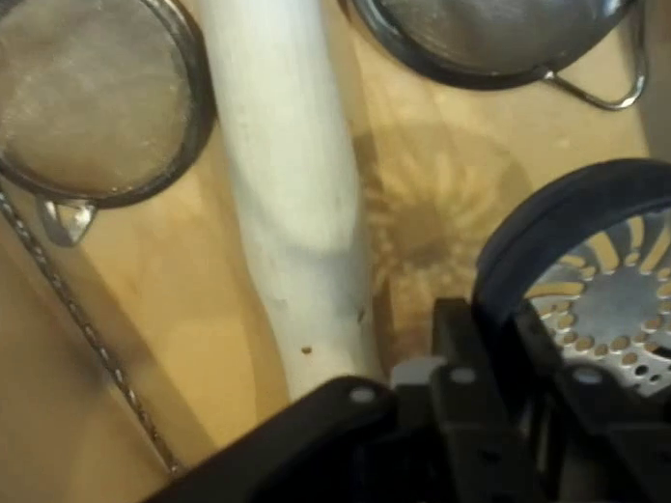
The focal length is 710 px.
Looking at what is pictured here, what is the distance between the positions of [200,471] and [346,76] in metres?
0.155

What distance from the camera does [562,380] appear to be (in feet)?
0.411

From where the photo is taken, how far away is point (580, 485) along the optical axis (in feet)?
0.361

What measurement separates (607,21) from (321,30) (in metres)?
0.092

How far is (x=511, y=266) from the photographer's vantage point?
153 millimetres

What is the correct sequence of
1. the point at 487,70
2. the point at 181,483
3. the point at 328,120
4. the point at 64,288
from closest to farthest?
the point at 181,483 < the point at 328,120 < the point at 487,70 < the point at 64,288

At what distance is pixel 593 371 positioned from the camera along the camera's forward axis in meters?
0.127

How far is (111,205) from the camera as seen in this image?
22.9cm

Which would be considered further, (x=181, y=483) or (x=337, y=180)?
(x=337, y=180)

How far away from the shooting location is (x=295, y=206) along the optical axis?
7.80 inches

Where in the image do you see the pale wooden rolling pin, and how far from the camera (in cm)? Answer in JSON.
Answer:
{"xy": [286, 102], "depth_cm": 19.1}

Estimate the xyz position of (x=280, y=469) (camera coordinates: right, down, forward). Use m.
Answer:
(-0.008, 0.031, 0.100)

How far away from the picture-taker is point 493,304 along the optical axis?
15.4cm

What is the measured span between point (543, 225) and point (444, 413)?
60 millimetres

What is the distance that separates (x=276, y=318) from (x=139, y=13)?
9.8cm

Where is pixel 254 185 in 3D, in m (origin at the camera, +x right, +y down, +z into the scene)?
(-0.023, -0.018, 0.199)

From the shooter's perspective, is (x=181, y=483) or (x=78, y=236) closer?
(x=181, y=483)

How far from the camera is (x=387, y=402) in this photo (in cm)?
11.8
